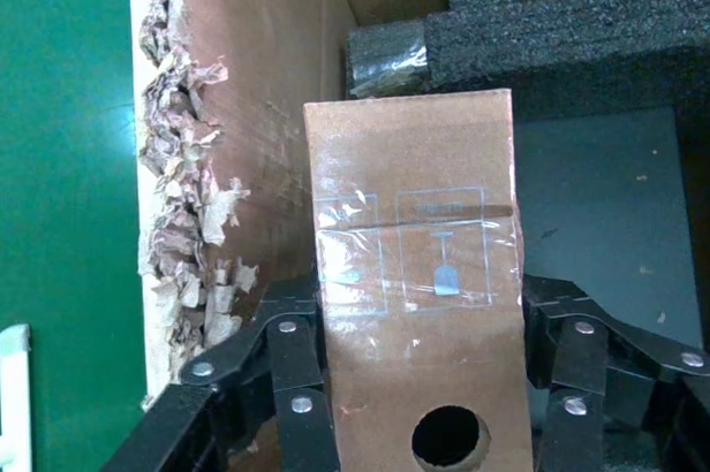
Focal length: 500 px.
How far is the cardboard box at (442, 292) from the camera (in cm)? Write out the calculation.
Real size ≈ 5.4 cm
Opposite edges: (322, 300), (520, 287)
Apparent size = √((520 - 322)² + (300 - 287)²) = 198 px
Distance = focal length × real size / apparent size = 500 × 5.4 / 198 = 13.6 cm
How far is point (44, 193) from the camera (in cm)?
47.4
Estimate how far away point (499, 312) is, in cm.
13.7
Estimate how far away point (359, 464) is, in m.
0.138
